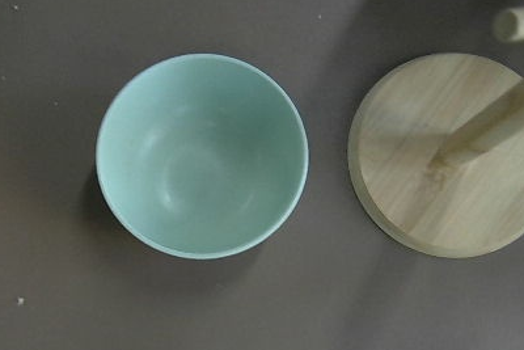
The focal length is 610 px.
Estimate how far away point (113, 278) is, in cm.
43.2
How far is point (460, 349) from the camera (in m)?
0.43
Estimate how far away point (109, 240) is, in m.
0.44
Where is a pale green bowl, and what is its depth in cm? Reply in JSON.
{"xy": [202, 147], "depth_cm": 43.4}
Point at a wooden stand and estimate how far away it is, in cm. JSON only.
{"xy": [455, 143], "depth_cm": 40.5}
